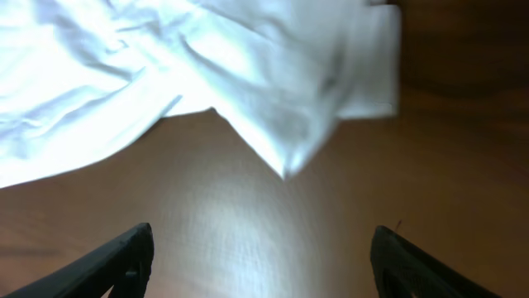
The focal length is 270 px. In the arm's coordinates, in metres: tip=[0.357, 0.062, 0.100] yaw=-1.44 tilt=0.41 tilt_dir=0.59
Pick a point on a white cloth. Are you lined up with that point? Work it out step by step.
White cloth: at (112, 64)
Spot straight below the gripper: (289, 186)
Gap right in the image ≈ -0.146 m
Gap up in the image ≈ 0.094 m
Image right, in the arm's axes = (cos(yaw), sin(yaw)) = (cos(-1.44), sin(-1.44)) = (0.130, -0.991)
Image up, in the arm's axes = (-sin(yaw), cos(yaw)) = (0.991, 0.130)
Move = gap right * image right + gap up * image up = -0.146 * (0.130, -0.991) + 0.094 * (0.991, 0.130) = (0.074, 0.157) m
New position = tip + move = (0.357, 0.062) + (0.074, 0.157) = (0.431, 0.219) m
Length of the move = sqrt(0.074^2 + 0.157^2) = 0.174 m
Lined up (within 0.02 m)? 0.174 >= 0.02, so no
